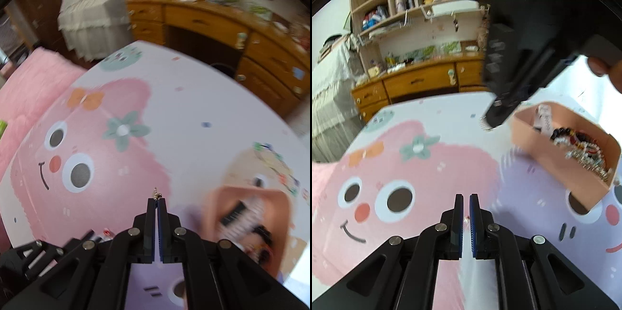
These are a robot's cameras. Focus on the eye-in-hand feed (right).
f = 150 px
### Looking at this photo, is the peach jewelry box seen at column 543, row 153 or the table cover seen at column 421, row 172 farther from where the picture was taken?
The table cover

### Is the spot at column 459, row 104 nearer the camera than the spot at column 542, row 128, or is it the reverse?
The spot at column 542, row 128

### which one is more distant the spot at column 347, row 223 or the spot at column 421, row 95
The spot at column 421, row 95

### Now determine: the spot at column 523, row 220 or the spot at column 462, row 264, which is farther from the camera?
The spot at column 523, row 220

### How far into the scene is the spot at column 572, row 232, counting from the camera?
12 centimetres

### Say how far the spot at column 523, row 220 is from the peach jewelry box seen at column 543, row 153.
9 centimetres

